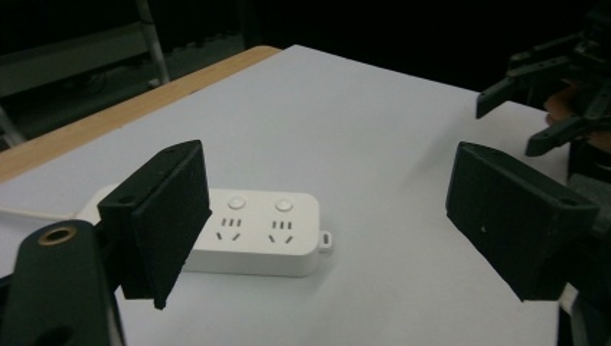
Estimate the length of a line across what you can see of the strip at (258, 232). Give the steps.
Real size ≈ 7.3 cm
Edges: (256, 275), (261, 191)
Size in the image = √((261 - 256)² + (275 - 191)²) = 84 px
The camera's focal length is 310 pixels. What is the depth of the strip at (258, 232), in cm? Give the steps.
Distance = focal length × real size / size in the image = 310 × 7.3 / 84 = 26.9 cm
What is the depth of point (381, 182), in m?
0.344
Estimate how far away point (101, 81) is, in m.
1.929
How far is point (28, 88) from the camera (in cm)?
129.3
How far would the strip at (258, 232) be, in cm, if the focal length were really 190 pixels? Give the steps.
Distance = focal length × real size / size in the image = 190 × 7.3 / 84 = 16.5 cm
